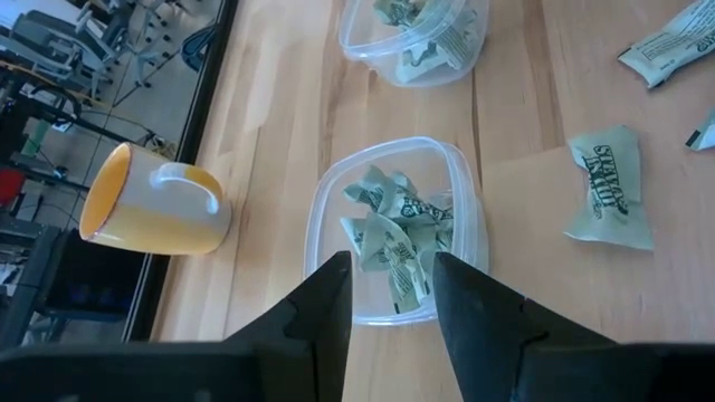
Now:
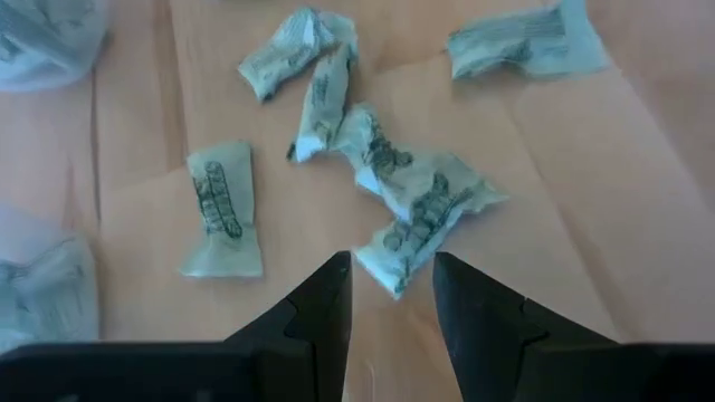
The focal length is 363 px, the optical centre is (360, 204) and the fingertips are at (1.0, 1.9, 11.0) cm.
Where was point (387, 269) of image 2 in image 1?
out of view
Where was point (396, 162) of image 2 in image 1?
out of view
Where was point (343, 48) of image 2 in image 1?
out of view
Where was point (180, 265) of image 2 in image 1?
[567, 229]
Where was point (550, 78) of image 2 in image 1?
out of view
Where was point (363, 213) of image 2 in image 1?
out of view
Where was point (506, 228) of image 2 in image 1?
out of view
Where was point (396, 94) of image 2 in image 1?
out of view
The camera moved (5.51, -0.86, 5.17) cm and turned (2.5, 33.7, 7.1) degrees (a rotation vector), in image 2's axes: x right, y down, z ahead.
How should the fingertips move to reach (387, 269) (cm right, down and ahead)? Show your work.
In image 1: out of view, so can't triangulate
Depth ≈ 12.0 cm
Right of the camera = (x − centre x) × depth / focal length = (387 − 360) × 12.0 / 363 = 0.9 cm
Down from the camera = (y − centre y) × depth / focal length = (269 − 204) × 12.0 / 363 = 2.1 cm
Offset = (right, down, depth) − fingertips = (0.9, 2.1, 12.0) − (1.0, 1.9, 11.0) = (-0.1, 0.2, 1.0) cm
Between the fingers? maybe
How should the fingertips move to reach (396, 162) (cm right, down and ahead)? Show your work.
In image 1: out of view, so can't triangulate
Depth ≈ 13.0 cm
Right of the camera = (x − centre x) × depth / focal length = (396 − 360) × 13.0 / 363 = 1.3 cm
Down from the camera = (y − centre y) × depth / focal length = (162 − 204) × 13.0 / 363 = -1.5 cm
Offset = (right, down, depth) − fingertips = (1.3, -1.5, 13.0) − (1.0, 1.9, 11.0) = (0.3, -3.4, 2.0) cm
Between the fingers? no
